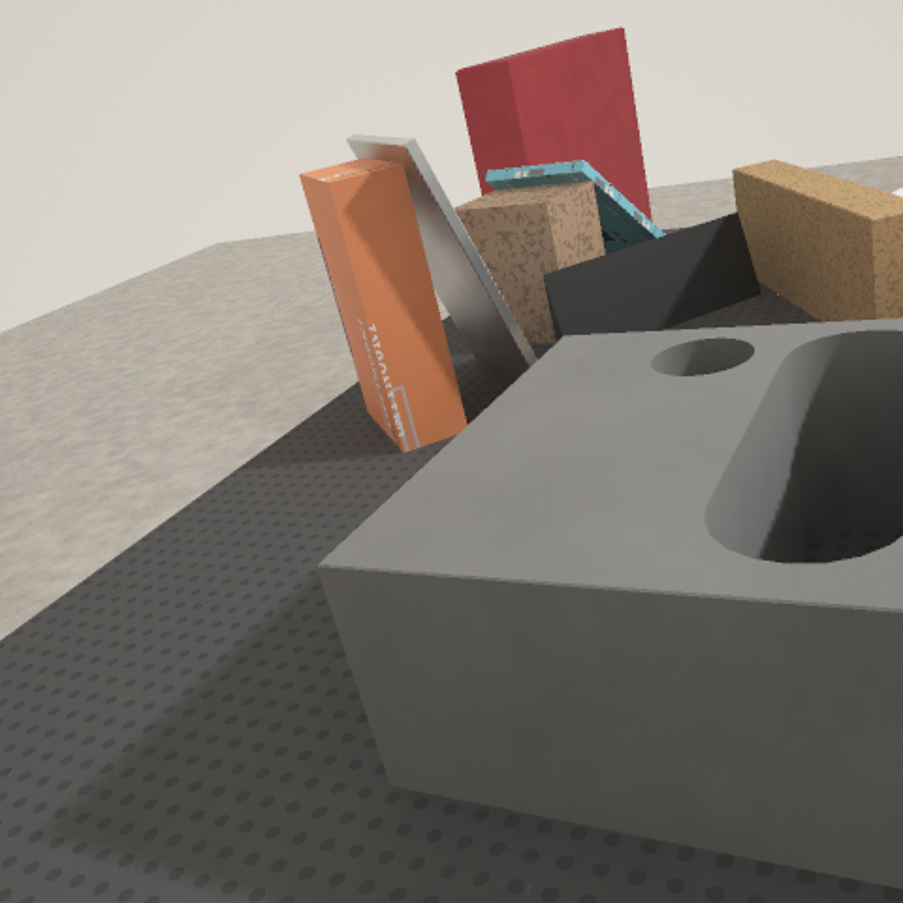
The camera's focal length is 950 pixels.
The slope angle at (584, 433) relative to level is 0°.
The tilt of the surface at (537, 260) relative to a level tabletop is 90°.
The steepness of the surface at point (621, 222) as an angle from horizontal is 39°.
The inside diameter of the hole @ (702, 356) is 0.035m.
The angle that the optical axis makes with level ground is 23°.
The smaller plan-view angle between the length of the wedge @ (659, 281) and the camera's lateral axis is 22°.
